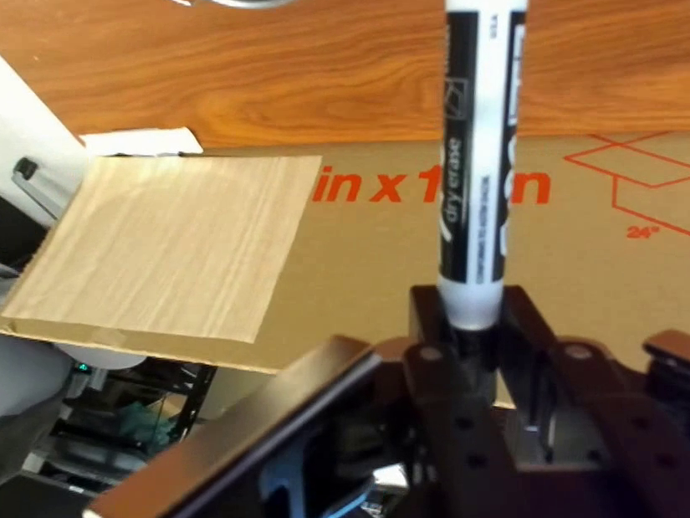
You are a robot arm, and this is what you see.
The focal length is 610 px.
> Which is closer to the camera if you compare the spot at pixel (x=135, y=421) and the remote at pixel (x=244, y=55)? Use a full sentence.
I don't see the remote anywhere in the frame.
